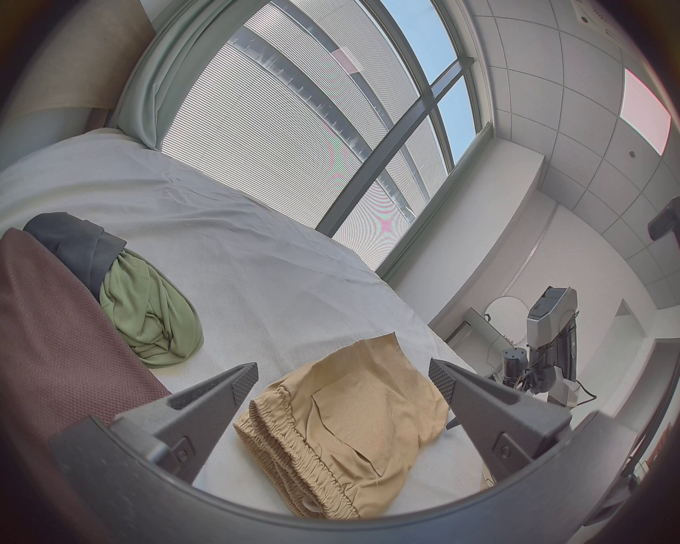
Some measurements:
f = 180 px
I'm checking: the spot at [220, 129] further than 30 cm from the camera? Yes
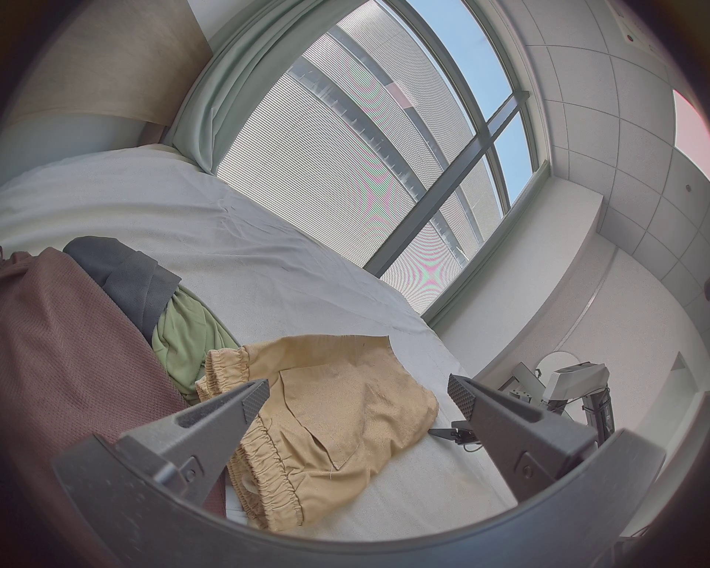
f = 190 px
I'm checking: the spot at [293, 345] further than 30 cm from the camera? No
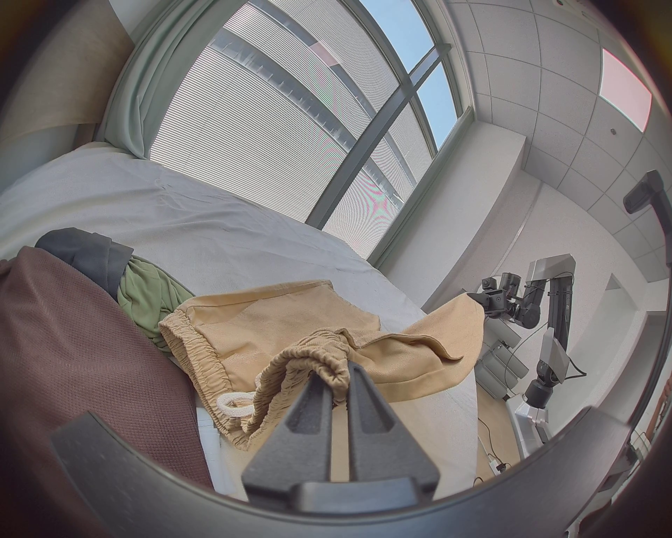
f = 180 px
I'm checking: the spot at [462, 143] further than 90 cm from the camera? Yes
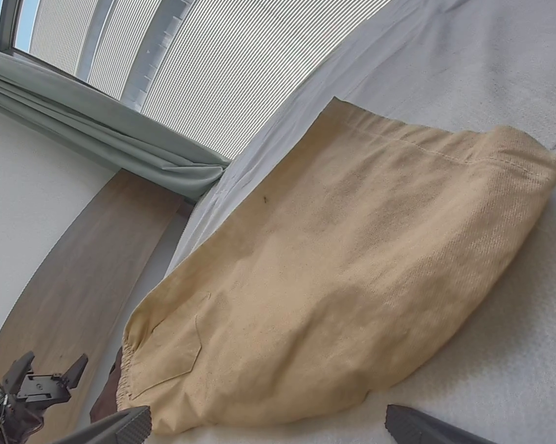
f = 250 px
I'm checking: the spot at [444, 285] further than 3.4 cm from the camera? Yes
